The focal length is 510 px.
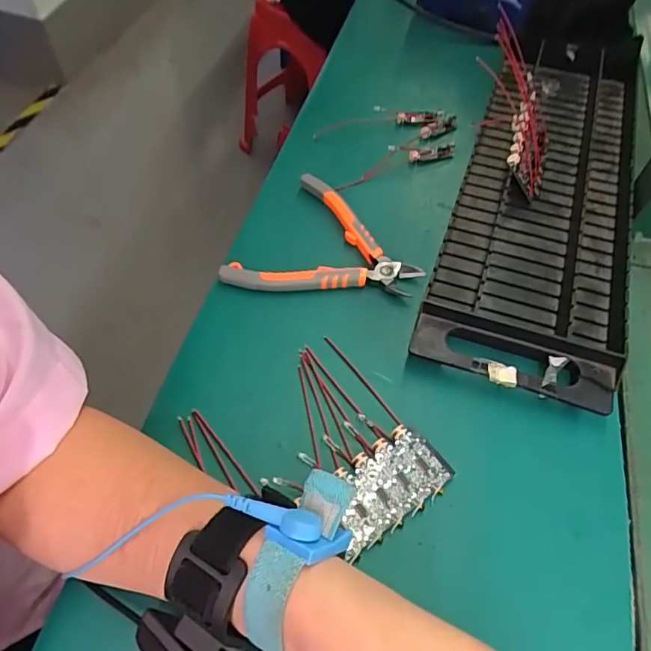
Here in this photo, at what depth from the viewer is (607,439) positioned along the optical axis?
32.4cm

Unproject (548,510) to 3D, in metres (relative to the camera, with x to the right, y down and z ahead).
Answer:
(0.134, 0.112, 0.310)

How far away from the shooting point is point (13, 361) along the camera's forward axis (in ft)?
0.84

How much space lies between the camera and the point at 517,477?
1.049 ft

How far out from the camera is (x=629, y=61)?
501 millimetres

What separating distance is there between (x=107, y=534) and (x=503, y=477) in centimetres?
22.8

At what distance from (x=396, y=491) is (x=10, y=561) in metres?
0.26

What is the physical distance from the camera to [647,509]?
30.7cm

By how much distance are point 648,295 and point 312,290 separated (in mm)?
259

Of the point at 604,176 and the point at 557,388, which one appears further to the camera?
the point at 604,176

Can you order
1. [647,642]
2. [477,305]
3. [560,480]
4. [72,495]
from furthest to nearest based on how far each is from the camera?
[477,305] → [560,480] → [647,642] → [72,495]

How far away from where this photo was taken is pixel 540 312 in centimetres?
38.4

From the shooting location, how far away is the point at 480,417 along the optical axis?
1.095 feet

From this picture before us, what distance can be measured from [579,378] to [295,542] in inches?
9.19

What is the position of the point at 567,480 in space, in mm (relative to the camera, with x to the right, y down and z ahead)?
(149, 95, 316)

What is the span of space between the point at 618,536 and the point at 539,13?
49.9cm

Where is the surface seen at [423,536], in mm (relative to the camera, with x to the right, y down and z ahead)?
(57, 123, 300)

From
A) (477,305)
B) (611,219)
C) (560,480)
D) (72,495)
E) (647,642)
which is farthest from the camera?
(611,219)

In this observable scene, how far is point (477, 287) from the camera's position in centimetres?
39.2

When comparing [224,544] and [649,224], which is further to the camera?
[649,224]

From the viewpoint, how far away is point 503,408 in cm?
33.5

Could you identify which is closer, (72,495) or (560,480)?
(72,495)

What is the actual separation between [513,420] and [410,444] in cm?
7.1
